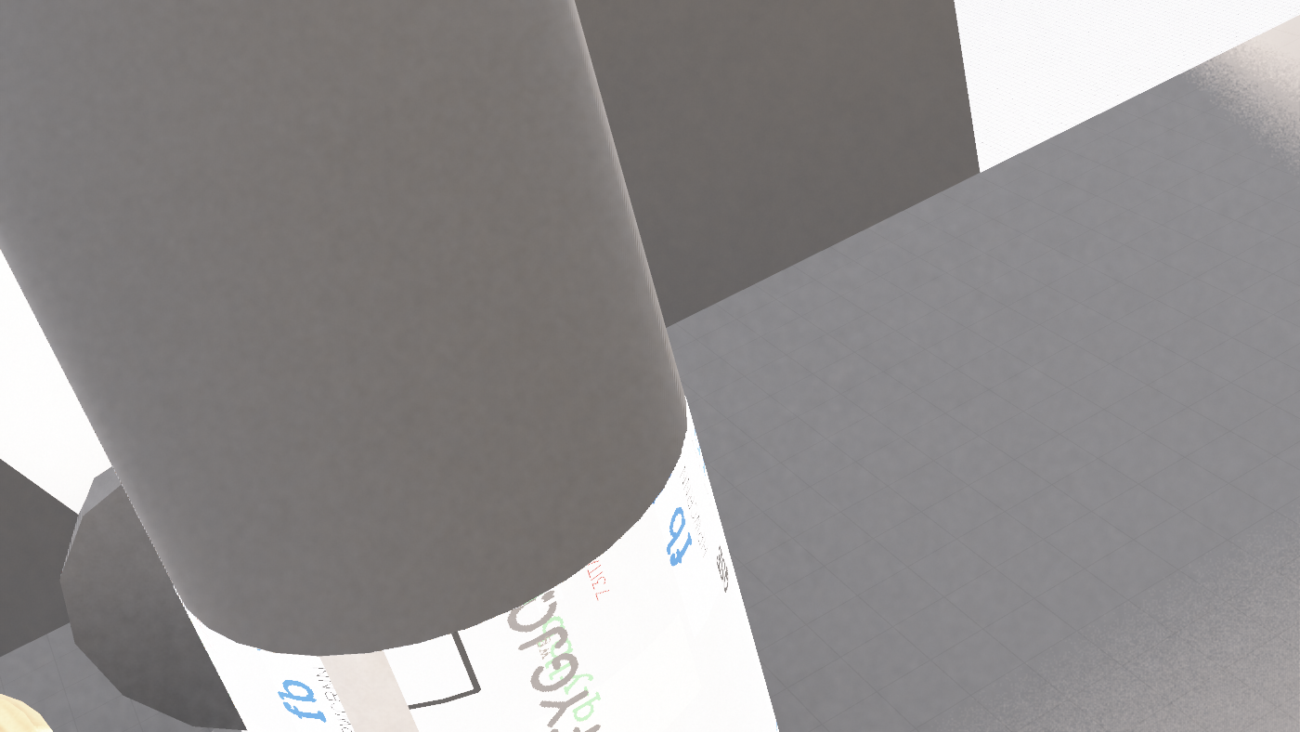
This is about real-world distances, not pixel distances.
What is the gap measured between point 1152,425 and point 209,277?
34.7 cm

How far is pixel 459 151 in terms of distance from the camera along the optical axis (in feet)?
0.68

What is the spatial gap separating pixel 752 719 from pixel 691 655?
0.096ft

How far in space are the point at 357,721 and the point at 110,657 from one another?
0.11 m

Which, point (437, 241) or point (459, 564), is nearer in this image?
point (437, 241)

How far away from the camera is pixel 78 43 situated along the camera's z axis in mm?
196

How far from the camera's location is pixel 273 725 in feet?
0.84

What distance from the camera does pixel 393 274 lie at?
8.17 inches

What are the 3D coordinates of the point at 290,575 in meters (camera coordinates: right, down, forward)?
(-0.050, 0.029, 0.230)

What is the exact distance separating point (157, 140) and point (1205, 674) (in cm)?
29.9

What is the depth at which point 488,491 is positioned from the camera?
0.23 m

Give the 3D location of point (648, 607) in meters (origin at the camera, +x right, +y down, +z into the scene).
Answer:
(0.000, 0.037, 0.252)

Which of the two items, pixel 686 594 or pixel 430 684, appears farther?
pixel 686 594

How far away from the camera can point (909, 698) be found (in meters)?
0.42

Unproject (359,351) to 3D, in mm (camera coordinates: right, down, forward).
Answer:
(-37, -2, 211)

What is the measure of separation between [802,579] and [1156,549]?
0.314 feet

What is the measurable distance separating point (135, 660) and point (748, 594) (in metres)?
0.18

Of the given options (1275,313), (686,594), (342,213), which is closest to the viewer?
(342,213)

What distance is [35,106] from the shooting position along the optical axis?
7.89 inches

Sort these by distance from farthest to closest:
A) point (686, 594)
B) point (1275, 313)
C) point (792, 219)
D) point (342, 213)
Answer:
point (792, 219)
point (1275, 313)
point (686, 594)
point (342, 213)

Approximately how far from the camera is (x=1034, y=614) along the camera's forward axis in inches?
17.01

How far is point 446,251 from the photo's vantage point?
0.21 metres
